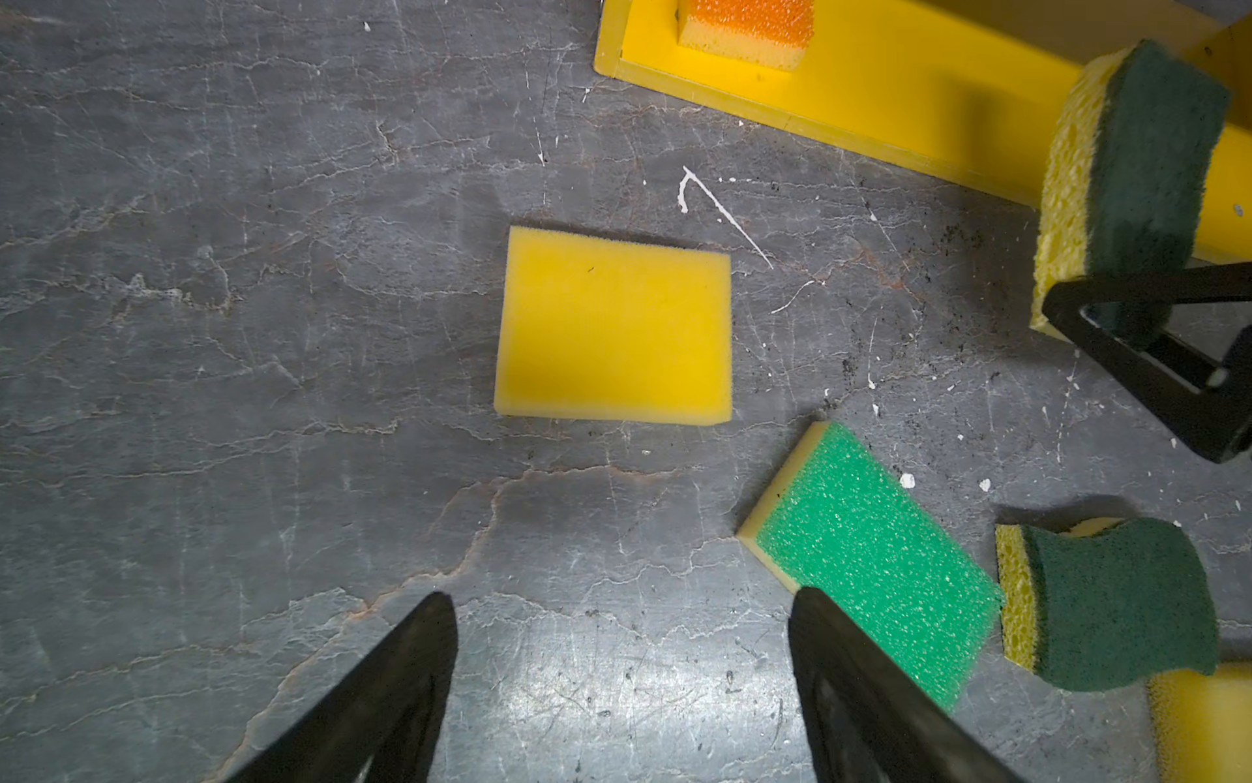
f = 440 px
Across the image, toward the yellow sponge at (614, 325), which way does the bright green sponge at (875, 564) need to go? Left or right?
left
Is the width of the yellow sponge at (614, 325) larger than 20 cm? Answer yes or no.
No
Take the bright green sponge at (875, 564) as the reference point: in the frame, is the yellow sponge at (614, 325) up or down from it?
up
